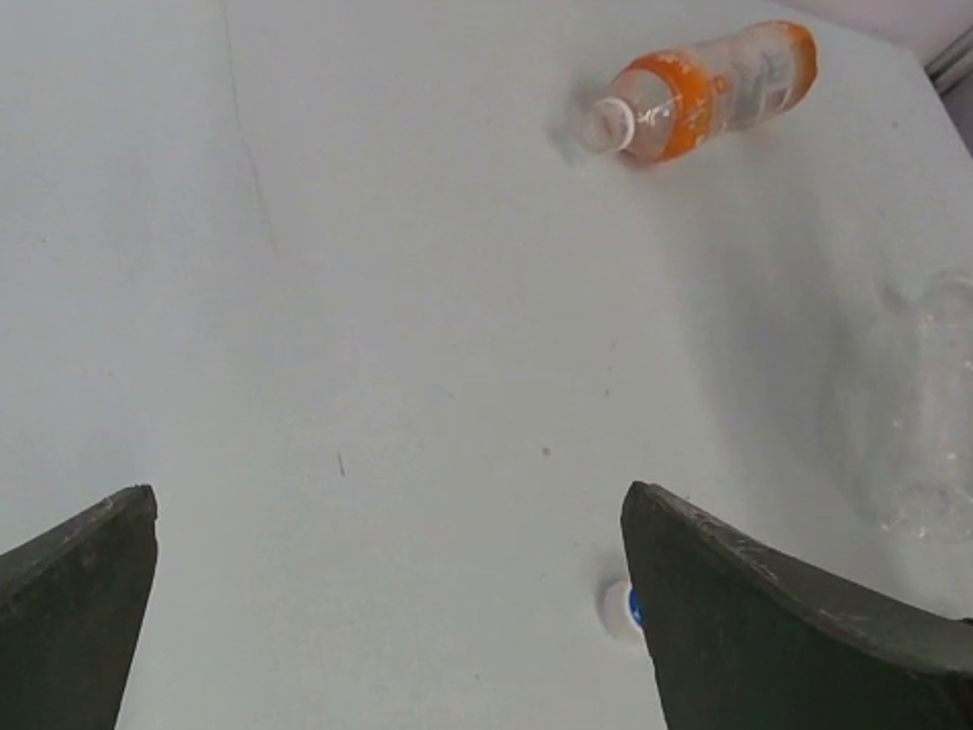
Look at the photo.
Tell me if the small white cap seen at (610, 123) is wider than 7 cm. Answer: No
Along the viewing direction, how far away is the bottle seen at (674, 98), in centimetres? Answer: 46.6 cm
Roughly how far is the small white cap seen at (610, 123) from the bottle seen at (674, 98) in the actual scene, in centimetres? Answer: 4.0 cm
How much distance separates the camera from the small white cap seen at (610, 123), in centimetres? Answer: 46.6 cm
